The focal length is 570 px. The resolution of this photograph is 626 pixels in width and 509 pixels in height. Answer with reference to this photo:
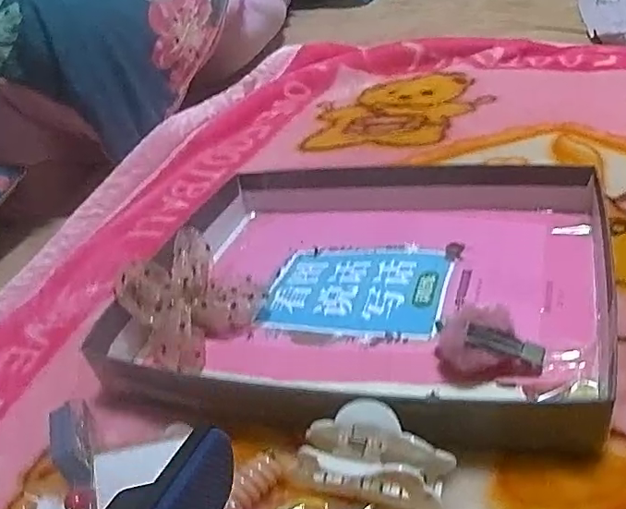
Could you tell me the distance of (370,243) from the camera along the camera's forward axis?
0.420 metres

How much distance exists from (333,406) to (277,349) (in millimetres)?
92

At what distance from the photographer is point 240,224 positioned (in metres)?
0.497

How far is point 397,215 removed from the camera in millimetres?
446

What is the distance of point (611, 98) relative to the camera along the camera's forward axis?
55.0 cm

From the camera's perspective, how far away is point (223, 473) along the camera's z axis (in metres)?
0.113

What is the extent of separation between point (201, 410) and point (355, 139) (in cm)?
36.3

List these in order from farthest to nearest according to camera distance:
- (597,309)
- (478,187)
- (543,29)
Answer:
(543,29)
(478,187)
(597,309)

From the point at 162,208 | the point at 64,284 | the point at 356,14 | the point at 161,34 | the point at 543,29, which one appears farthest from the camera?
the point at 356,14

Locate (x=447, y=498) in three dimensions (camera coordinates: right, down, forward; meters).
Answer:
(0.057, 0.110, 0.233)

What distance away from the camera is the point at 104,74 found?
0.606m

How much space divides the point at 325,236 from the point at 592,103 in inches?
13.47

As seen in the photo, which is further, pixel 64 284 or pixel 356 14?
pixel 356 14

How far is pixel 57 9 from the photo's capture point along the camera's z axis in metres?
0.558

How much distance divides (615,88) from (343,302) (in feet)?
1.466

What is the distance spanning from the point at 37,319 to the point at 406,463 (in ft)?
1.218

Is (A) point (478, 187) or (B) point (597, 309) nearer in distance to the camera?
(B) point (597, 309)

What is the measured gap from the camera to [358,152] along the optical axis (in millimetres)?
557

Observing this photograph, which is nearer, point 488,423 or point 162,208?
point 488,423

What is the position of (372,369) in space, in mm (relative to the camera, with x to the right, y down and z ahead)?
(32, 64, 312)

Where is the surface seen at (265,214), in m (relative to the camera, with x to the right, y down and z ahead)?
(-0.042, -0.035, 0.499)

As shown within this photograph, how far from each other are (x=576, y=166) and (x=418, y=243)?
0.427 feet

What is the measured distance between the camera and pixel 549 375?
273 mm
